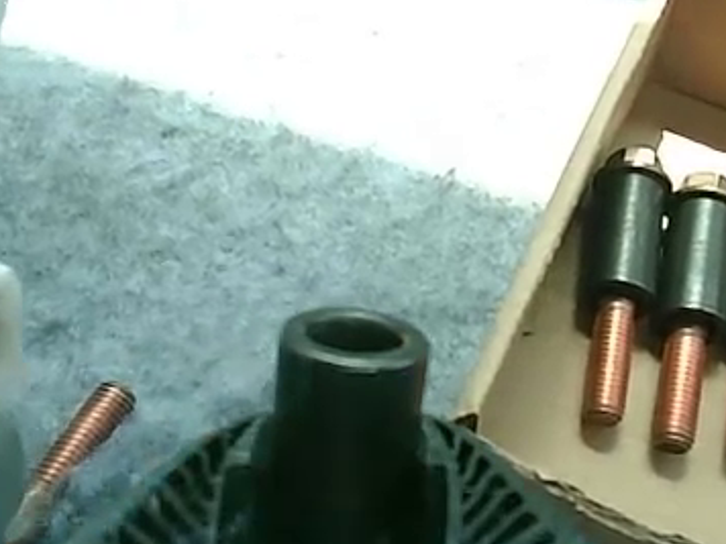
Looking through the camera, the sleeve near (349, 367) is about 0.11 metres away.
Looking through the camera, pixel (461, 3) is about 0.29 metres away.
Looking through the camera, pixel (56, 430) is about 0.21 metres away.
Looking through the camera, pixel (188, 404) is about 0.22 metres away.
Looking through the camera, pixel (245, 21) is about 0.28 metres away.
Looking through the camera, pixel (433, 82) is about 0.27 metres away.
